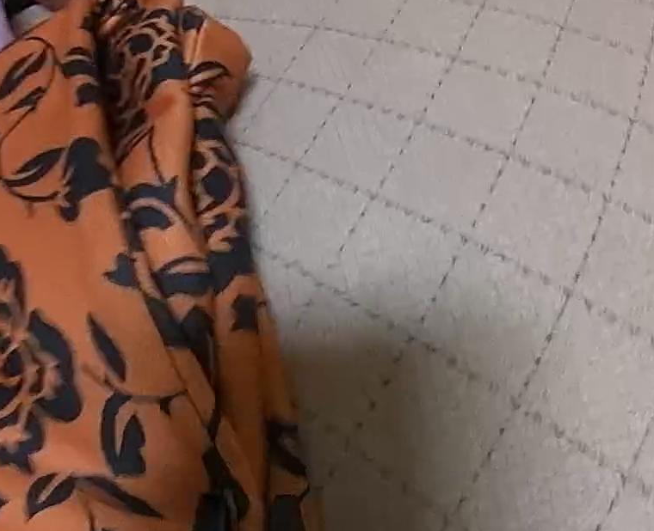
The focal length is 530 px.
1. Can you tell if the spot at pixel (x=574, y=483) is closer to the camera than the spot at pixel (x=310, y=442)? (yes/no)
yes
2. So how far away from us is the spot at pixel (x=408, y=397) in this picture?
12.3cm
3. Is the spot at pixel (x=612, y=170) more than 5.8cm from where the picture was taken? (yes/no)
yes
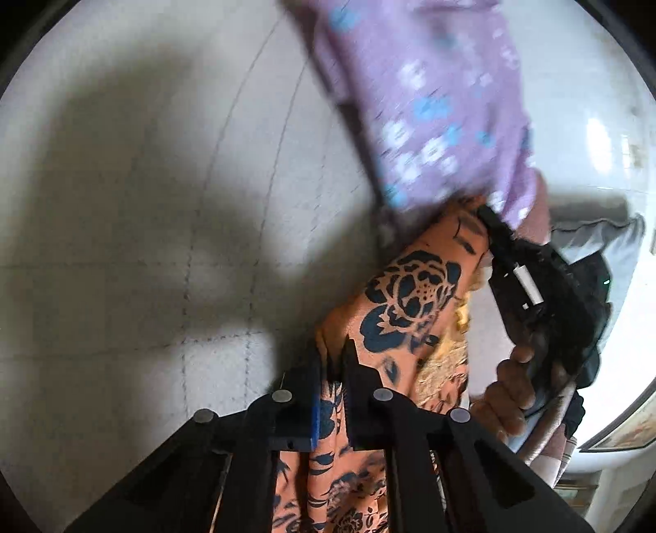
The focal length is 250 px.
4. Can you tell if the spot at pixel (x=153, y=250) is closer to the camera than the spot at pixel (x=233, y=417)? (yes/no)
no
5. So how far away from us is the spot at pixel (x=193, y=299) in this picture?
11.5cm
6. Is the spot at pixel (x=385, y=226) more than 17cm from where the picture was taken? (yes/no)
yes
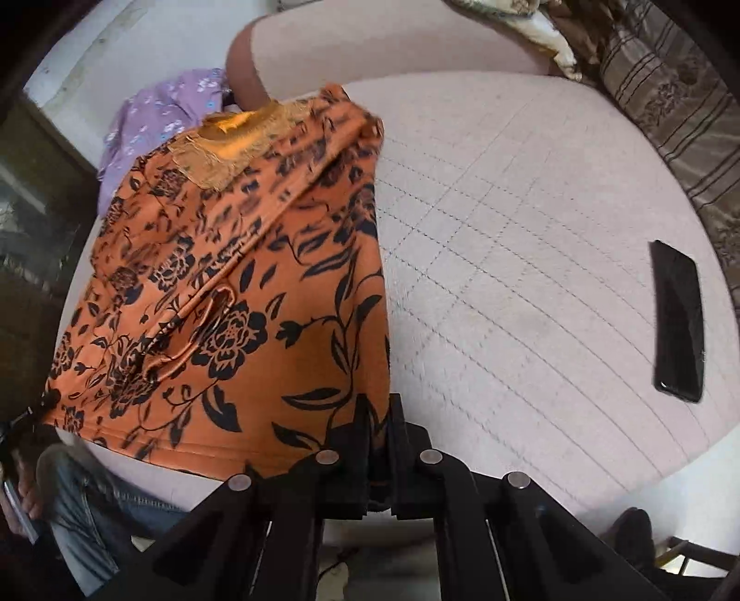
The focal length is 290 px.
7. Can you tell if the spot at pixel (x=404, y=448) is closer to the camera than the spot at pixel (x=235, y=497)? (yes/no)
no
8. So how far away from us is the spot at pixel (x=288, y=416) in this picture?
13.0cm
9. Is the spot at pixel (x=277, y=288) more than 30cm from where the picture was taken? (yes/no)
no
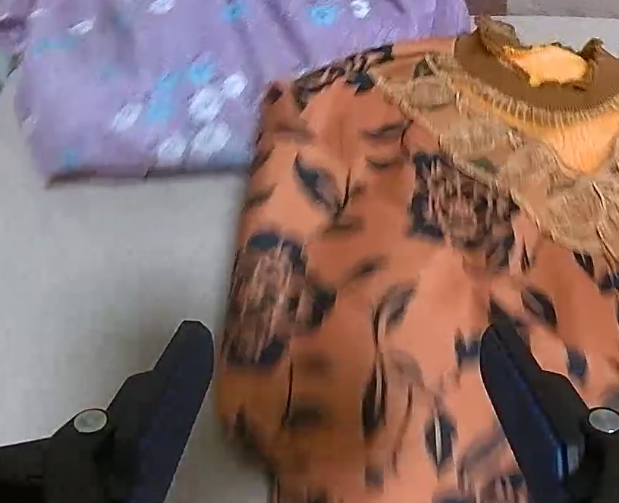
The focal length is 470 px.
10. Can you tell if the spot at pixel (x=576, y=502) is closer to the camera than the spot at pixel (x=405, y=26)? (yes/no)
yes
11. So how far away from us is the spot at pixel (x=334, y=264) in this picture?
26.5cm
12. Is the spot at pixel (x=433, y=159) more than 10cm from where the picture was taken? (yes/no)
yes
